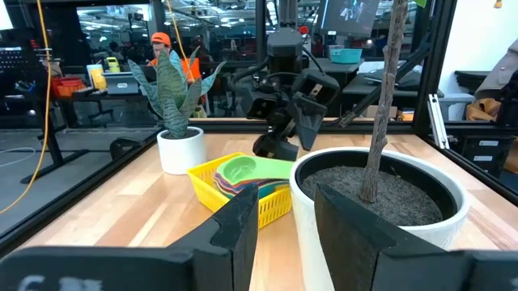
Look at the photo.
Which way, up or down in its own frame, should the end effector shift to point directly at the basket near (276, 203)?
down

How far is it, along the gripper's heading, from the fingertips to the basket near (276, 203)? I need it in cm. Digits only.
22

